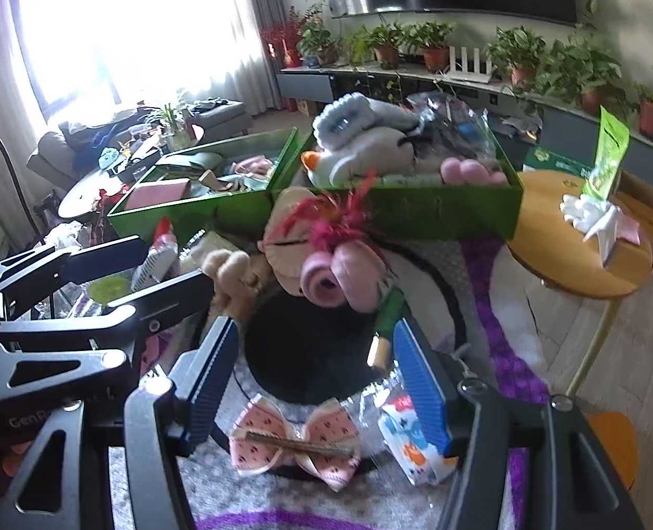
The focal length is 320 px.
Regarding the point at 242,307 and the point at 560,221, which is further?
the point at 560,221

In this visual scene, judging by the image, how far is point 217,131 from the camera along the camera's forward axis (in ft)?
6.017

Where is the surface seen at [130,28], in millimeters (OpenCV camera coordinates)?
(-1548, -1841, 1619)

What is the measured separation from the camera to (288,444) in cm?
19.5

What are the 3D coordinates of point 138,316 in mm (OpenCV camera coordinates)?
(-71, 21, 104)

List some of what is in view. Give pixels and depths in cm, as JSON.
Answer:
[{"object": "colourful packet", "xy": [412, 444], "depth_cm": 18.3}, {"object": "round wooden side table", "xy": [575, 258], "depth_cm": 41.4}, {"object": "pink bow hair clip", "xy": [295, 444], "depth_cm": 19.6}]

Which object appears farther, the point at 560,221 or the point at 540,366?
the point at 560,221

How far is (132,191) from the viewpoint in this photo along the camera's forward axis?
423 mm

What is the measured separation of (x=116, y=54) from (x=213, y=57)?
33.53 inches

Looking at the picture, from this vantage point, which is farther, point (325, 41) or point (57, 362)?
point (325, 41)

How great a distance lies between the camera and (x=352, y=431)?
7.96 inches

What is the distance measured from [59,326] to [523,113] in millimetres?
1820

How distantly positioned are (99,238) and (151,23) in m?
2.216

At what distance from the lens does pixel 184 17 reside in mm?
1810

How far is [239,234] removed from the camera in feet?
1.222

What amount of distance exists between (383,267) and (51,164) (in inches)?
75.42

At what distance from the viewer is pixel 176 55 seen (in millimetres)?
1969

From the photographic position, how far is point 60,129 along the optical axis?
48.37 inches
